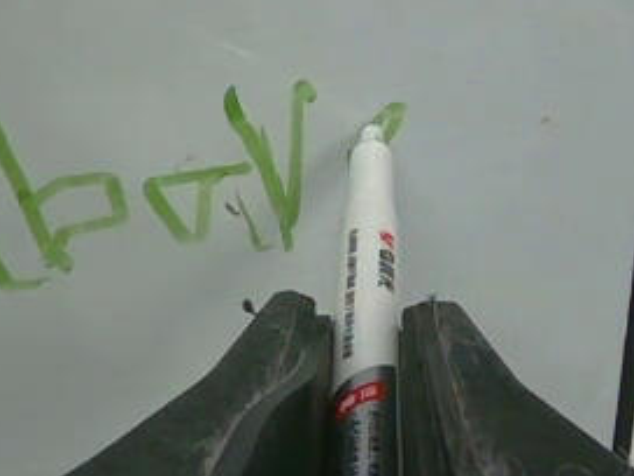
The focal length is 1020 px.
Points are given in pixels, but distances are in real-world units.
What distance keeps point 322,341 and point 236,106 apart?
6.3cm

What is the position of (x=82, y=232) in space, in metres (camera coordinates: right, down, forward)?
(-0.042, -0.001, 0.188)

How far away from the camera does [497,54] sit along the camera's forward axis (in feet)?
0.615

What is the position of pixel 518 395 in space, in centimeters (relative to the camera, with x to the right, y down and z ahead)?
(2.0, 1.6, 10.0)

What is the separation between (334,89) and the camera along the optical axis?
0.184 meters

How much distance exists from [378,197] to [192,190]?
0.038m

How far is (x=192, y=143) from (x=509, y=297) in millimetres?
78

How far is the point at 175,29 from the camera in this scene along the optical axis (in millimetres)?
171

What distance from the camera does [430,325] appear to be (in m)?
0.124

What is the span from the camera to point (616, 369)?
0.756 feet

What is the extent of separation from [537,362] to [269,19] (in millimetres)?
101

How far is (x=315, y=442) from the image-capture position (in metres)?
0.115

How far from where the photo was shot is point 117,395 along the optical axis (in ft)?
0.693

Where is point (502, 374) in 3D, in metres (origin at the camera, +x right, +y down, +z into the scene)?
(0.020, 0.014, 0.107)

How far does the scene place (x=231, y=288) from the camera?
0.669 feet

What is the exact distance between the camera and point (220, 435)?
91 mm

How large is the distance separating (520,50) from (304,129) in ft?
0.143

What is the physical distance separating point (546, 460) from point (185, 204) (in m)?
0.118
